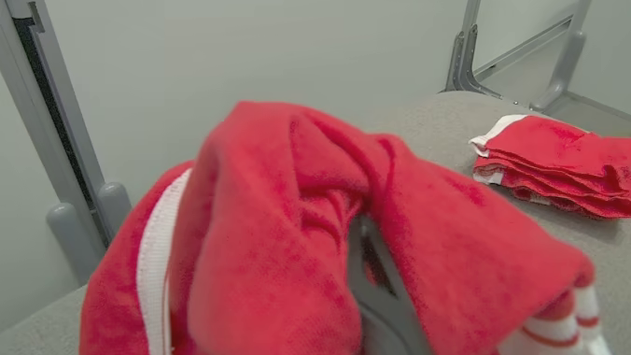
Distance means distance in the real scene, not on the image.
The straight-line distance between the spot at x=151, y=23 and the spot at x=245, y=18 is 5 inches.
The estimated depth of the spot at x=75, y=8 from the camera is 17 inches.
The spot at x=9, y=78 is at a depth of 16 inches.
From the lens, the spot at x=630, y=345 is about 13 inches away.
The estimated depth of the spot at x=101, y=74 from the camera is 19 inches.
